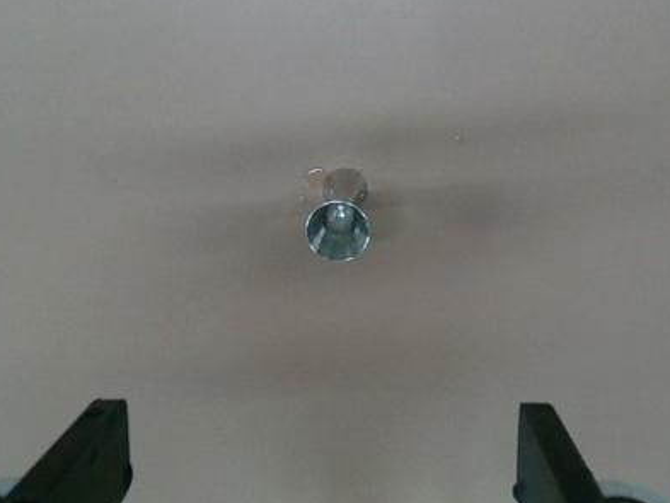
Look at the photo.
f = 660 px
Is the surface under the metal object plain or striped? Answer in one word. Plain
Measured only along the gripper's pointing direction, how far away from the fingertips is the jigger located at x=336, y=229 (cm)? 35.1
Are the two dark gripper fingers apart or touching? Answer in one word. Apart
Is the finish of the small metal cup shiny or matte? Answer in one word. Shiny
